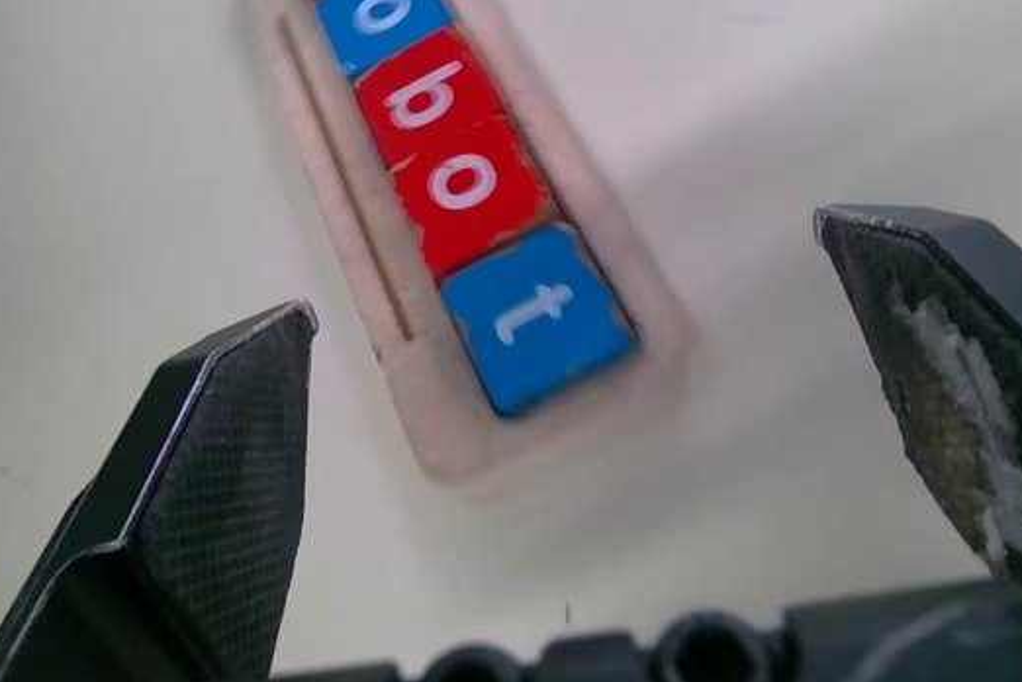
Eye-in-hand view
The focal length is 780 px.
Would the red tile near <431, 91> go between two walls 2in apart? Answer yes or no. Answer: yes
If I'm looking through this camera, how far away is the red tile near <431, 91>? Round it. Tell me briefly. Answer: About 7in.
